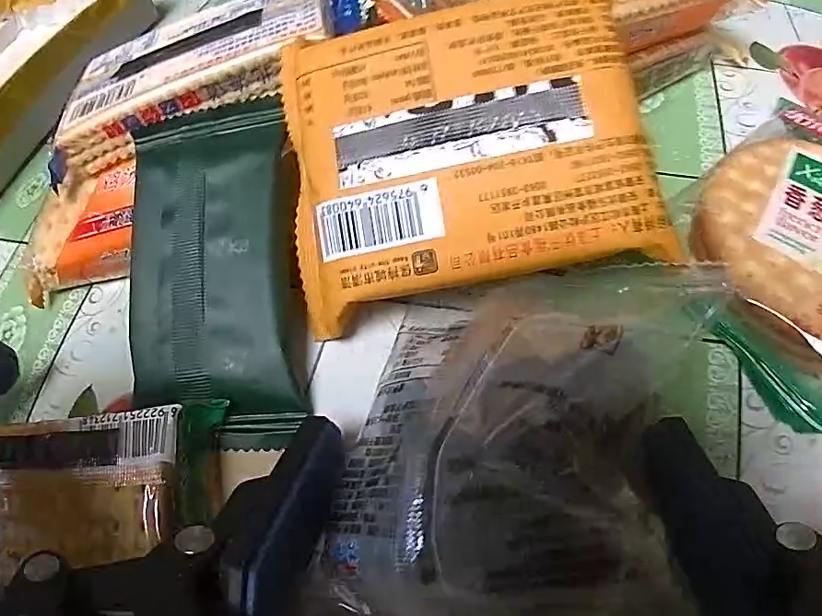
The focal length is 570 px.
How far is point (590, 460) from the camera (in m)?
0.10
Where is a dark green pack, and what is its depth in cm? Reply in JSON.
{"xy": [211, 319], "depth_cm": 12.8}
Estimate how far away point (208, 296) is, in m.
0.13
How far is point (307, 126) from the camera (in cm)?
13.1
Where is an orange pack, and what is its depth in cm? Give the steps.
Pixel: (467, 144)
Opposite edges: (301, 192), (638, 118)
Size in pixels = √((638 − 301)² + (192 − 118)²) = 345 px
Actual size ≈ 8.1 cm
Distance = focal length × actual size ÷ size in pixels = 570 × 8.1 ÷ 345 = 13.4 cm
